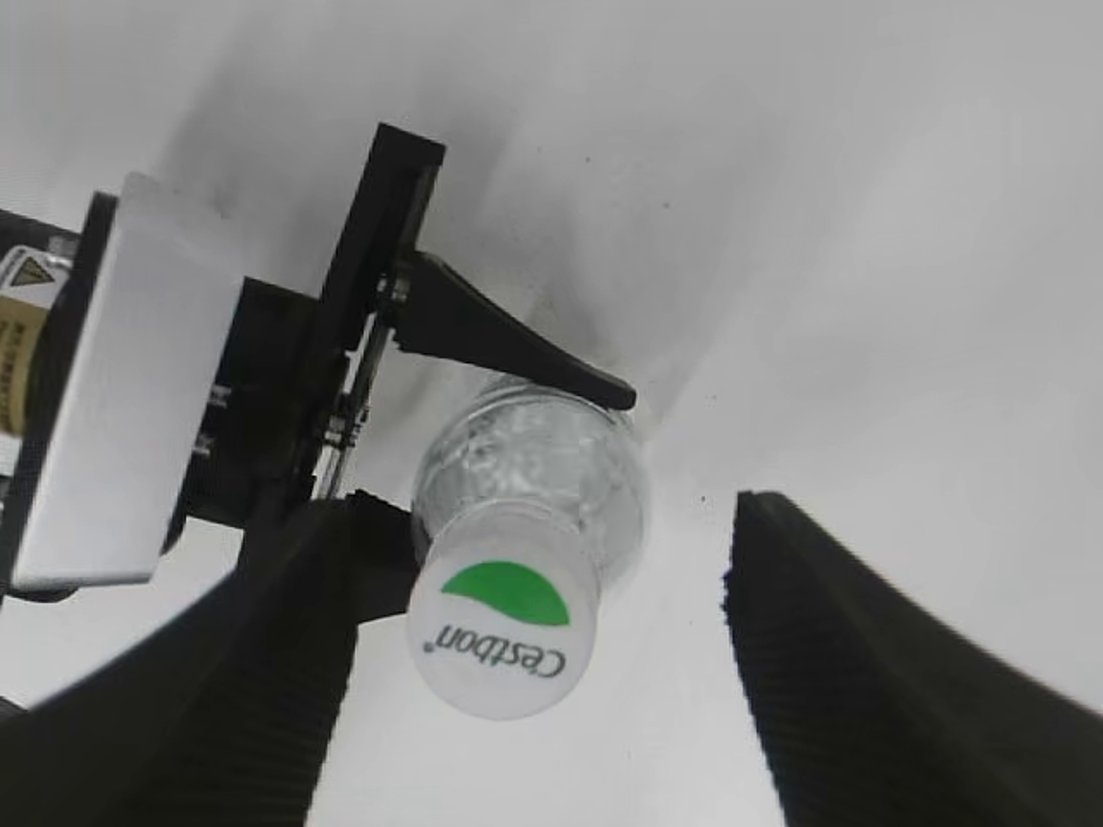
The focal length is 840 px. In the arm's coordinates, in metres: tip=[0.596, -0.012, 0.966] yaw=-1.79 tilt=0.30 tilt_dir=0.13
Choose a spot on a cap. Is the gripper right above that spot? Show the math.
Cap: pixel (504, 614)
Going straight down, the gripper lands at: (557, 516)
Offset right in the picture ~ -0.007 m
Offset up in the picture ~ -0.013 m
Picture right, in the arm's axes = (cos(yaw), sin(yaw)) = (cos(-1.79), sin(-1.79)) = (-0.217, -0.976)
Picture up, in the arm's axes = (-sin(yaw), cos(yaw)) = (0.976, -0.217)
Move = offset right * picture right + offset up * picture up = -0.007 * (-0.217, -0.976) + (-0.013) * (0.976, -0.217) = (-0.011, 0.010) m
Target = tip + move = (0.596, -0.012) + (-0.011, 0.010) = (0.585, -0.002) m
Length of the move = sqrt((-0.011)**2 + 0.010**2) = 0.015 m
Lined up (within 0.02 m)? 0.015 < 0.02, so yes
